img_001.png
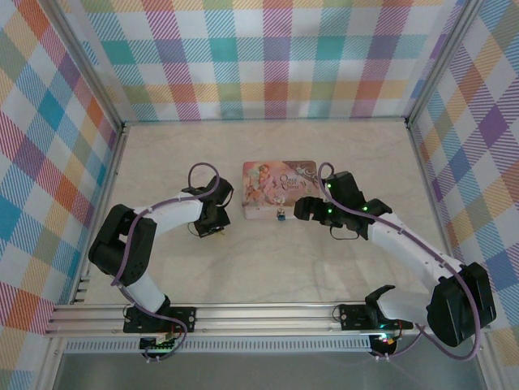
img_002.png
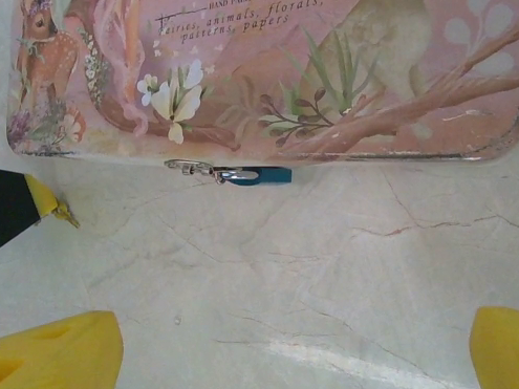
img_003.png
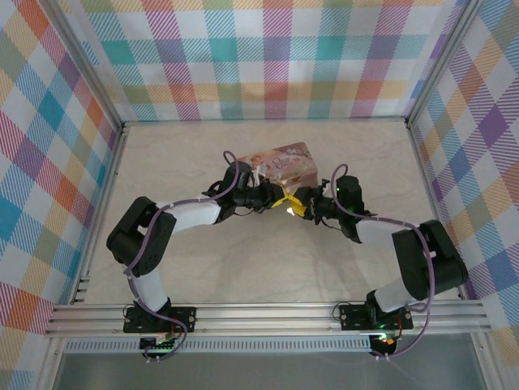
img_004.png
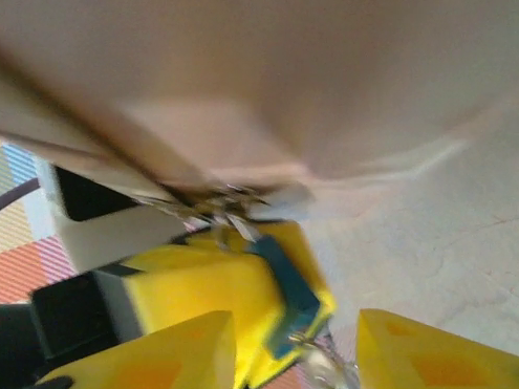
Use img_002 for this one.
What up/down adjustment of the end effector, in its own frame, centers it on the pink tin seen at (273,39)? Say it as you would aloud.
Up by five centimetres.
